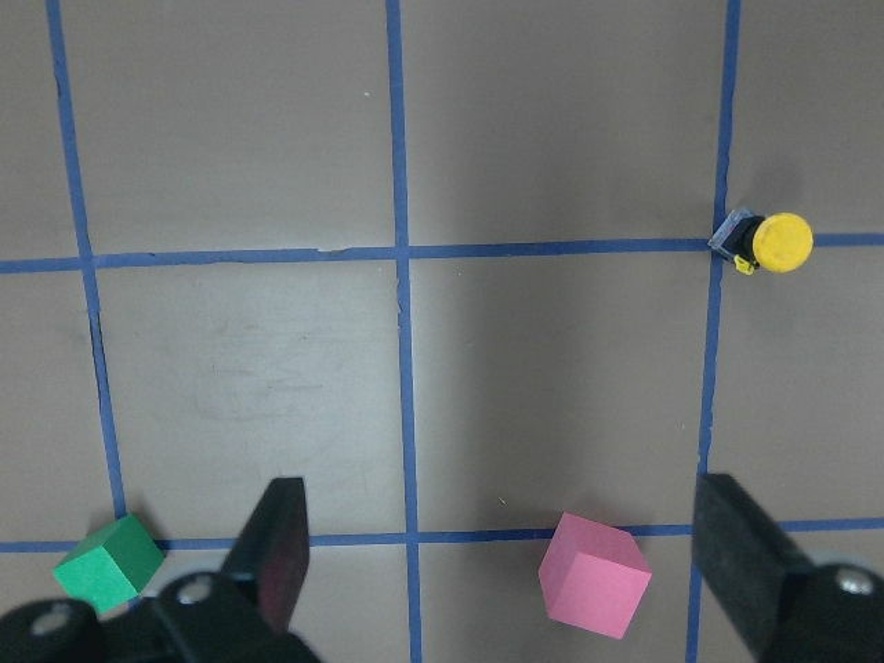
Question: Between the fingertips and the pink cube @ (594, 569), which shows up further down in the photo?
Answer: The pink cube @ (594, 569)

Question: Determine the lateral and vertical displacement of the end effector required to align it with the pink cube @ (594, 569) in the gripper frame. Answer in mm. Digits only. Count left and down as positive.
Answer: [-86, 201]

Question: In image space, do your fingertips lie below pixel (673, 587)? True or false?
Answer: False

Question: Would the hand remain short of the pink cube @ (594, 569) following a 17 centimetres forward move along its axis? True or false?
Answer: True

